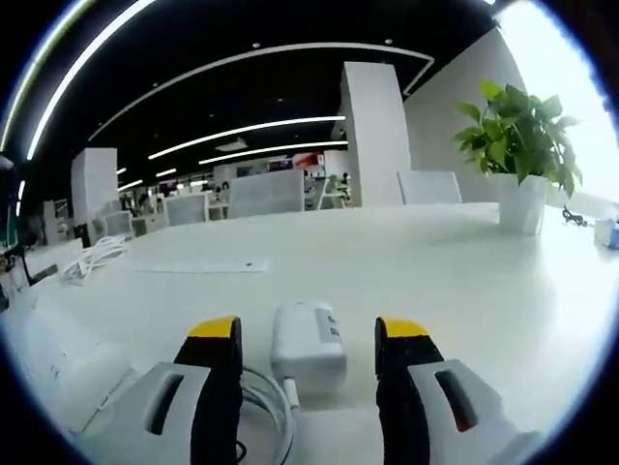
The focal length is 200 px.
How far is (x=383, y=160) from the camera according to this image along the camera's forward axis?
7.592 ft

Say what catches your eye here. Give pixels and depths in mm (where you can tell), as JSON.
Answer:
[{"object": "potted plant", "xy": [517, 145]}, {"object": "flat white sheet", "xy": [198, 264], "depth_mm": 315}, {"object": "coiled white cable", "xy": [266, 408]}, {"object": "white charger", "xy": [308, 344], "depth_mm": 83}, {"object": "power strip", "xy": [58, 359]}]

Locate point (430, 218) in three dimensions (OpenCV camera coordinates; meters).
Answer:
(0.360, -0.039, 0.527)

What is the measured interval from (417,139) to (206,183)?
4.640 m

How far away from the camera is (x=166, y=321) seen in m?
0.155

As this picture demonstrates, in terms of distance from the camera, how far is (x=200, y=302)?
19.5cm

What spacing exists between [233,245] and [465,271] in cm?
42.5

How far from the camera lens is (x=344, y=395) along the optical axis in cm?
8.7

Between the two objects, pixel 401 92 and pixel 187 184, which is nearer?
pixel 401 92

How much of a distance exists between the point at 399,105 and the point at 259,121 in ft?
10.008

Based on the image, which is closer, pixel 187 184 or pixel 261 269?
pixel 261 269

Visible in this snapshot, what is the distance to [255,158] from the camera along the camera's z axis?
4.411 metres

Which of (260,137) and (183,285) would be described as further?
(260,137)

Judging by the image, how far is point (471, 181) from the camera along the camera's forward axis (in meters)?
1.772

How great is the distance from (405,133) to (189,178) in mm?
4785

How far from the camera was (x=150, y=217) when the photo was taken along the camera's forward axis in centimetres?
235.8

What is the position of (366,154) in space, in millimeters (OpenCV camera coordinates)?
(705, -944, 2320)

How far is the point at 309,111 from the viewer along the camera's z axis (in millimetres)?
3754
